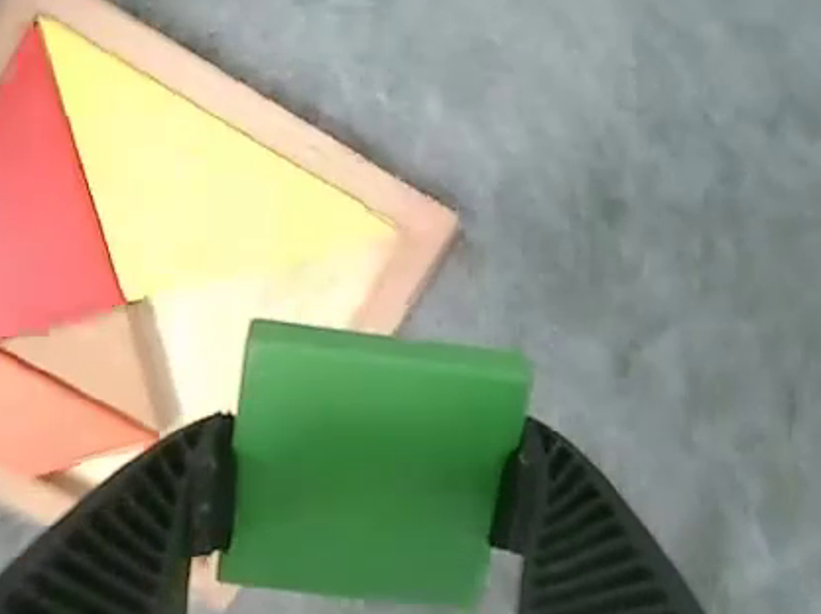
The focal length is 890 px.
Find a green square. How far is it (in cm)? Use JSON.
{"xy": [371, 467], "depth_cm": 12.9}
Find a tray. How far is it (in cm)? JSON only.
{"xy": [430, 237], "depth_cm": 22.9}
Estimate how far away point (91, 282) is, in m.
0.225
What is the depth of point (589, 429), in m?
0.247
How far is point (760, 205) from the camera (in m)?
0.240
